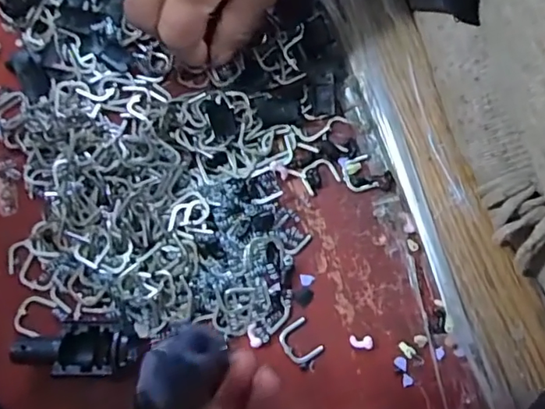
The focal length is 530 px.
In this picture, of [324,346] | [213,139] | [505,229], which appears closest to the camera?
[505,229]

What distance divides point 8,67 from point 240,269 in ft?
0.594

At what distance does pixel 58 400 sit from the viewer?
0.261 metres

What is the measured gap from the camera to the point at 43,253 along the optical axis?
0.896ft

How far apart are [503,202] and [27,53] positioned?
268mm

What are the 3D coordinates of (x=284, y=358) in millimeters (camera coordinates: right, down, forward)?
(6, 74, 252)

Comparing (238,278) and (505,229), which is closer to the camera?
(505,229)

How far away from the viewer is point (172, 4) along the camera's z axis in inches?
9.69

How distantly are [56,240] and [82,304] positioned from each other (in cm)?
3.5

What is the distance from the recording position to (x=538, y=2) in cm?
13.6

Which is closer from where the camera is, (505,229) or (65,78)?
(505,229)

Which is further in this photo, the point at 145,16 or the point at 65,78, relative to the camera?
the point at 65,78

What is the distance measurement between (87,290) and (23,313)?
33mm

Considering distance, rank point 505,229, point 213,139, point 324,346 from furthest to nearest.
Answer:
1. point 213,139
2. point 324,346
3. point 505,229

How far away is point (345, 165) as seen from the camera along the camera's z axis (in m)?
0.279

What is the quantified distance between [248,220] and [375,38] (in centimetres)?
12.2

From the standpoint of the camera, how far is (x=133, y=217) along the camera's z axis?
26.6 centimetres

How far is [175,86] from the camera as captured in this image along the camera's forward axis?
0.981ft

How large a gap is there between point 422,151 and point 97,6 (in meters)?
0.204

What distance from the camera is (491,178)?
231 millimetres

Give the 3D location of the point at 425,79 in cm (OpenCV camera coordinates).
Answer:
(8.1, -6.7, 27.5)

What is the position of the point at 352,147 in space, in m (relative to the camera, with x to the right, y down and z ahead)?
(0.043, -0.031, 0.281)

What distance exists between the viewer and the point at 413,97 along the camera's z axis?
273 millimetres
